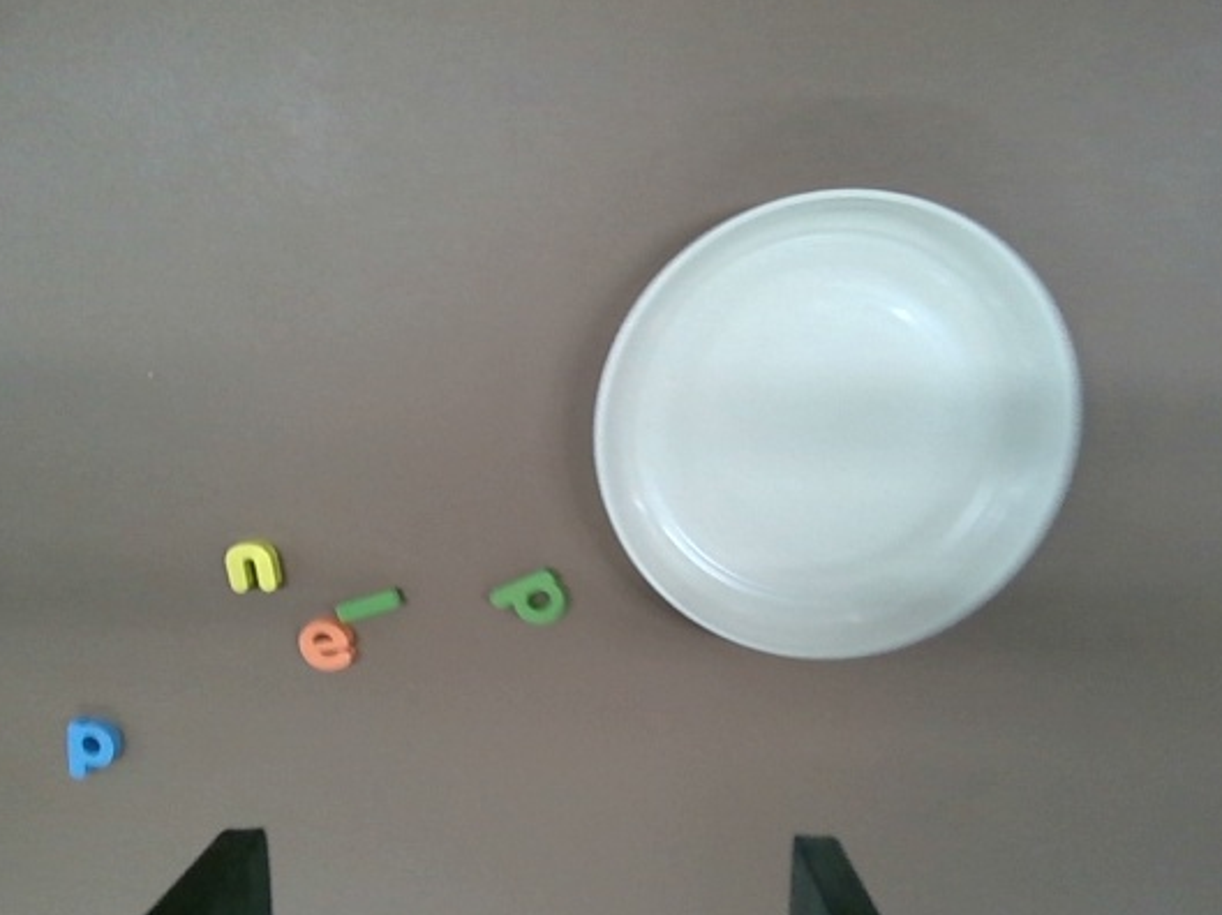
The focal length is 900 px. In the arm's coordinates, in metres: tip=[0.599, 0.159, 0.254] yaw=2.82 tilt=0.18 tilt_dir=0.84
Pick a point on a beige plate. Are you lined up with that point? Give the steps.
Beige plate: pixel (839, 423)
Spot straight below the gripper: (605, 519)
Error right in the picture ≈ 0.102 m
Error up in the picture ≈ 0.038 m
Picture right, in the arm's axes = (cos(yaw), sin(yaw)) = (cos(2.82), sin(2.82)) = (-0.949, 0.316)
Picture up, in the arm's axes = (-sin(yaw), cos(yaw)) = (-0.316, -0.949)
Move = error right × picture right + error up × picture up = 0.102 × (-0.949, 0.316) + 0.038 × (-0.316, -0.949) = (-0.109, -0.004) m
Goal = tip + move = (0.599, 0.159) + (-0.109, -0.004) = (0.490, 0.155) m
Length of the move = √((-0.109)² + (-0.004)²) = 0.109 m
Lined up (within 0.02 m)? 0.109 ≥ 0.02, so no
